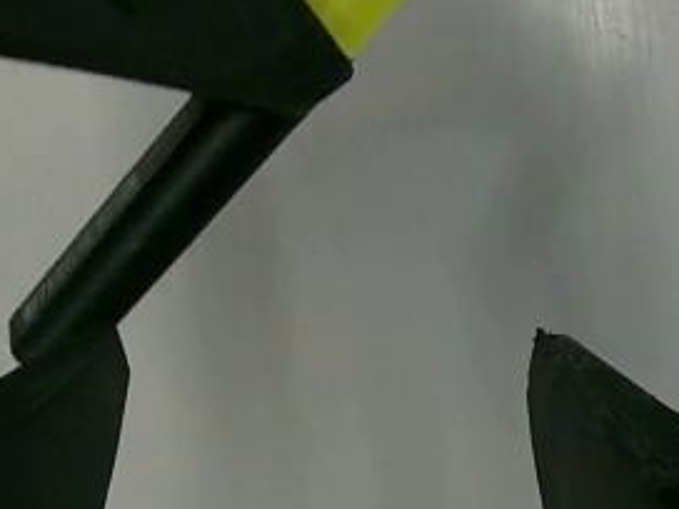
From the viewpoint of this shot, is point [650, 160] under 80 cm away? yes
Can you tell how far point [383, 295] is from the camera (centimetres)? 42.6 cm
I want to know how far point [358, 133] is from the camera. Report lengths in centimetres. 42.1 cm
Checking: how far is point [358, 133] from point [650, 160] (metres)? 0.122 m
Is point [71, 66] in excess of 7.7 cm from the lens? yes
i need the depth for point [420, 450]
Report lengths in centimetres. 42.9 cm
